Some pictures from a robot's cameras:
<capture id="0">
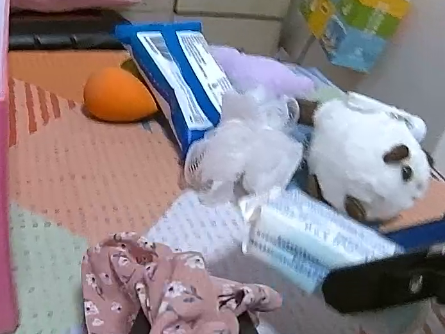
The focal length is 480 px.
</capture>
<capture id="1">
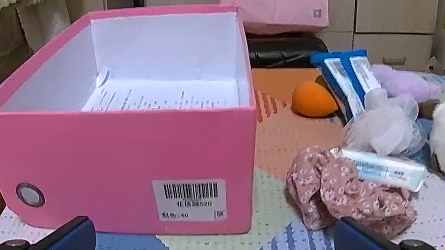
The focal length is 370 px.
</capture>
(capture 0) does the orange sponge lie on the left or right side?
left

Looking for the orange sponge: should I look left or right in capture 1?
right

